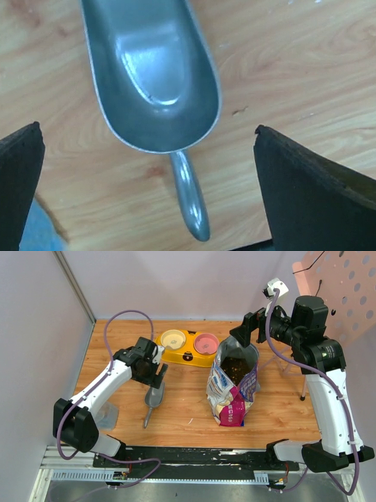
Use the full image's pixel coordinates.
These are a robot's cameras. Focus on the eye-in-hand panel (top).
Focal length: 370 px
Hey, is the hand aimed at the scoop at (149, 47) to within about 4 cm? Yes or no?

No.

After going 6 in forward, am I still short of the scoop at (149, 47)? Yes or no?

No.

